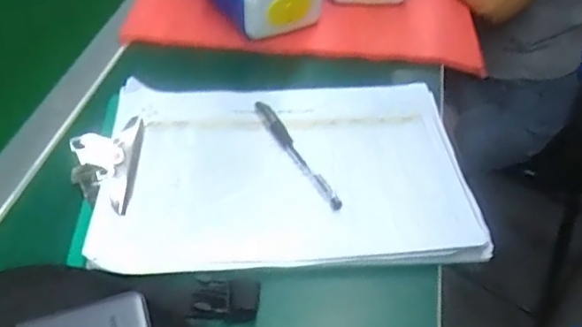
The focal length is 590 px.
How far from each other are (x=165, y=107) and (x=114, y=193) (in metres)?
0.111

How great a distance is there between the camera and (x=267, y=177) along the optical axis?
0.510m

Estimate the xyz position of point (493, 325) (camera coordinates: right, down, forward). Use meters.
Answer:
(0.408, 0.327, 1.199)

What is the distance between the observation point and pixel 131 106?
0.553 metres

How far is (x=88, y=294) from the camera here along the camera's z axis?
0.420 meters

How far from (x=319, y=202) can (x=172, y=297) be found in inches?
5.53

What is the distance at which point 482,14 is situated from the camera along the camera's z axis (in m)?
0.747

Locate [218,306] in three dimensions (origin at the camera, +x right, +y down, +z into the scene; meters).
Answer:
(-0.050, 0.099, 0.413)

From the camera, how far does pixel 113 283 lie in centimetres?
42.7

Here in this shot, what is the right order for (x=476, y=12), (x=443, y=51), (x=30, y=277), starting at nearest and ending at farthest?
1. (x=30, y=277)
2. (x=443, y=51)
3. (x=476, y=12)

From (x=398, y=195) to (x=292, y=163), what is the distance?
9.6cm

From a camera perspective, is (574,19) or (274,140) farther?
(574,19)

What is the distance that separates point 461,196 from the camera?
0.489 m

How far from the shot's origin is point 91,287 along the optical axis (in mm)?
423

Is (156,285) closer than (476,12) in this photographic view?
Yes

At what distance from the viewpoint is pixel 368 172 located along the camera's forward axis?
0.510 metres

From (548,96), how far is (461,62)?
0.927 feet

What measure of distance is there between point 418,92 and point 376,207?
0.158 m

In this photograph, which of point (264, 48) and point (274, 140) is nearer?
point (274, 140)

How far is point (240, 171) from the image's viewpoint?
0.516m

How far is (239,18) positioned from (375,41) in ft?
0.503

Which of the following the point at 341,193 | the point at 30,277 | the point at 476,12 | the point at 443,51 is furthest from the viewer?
the point at 476,12

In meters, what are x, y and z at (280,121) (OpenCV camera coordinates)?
(-0.009, -0.039, 0.553)
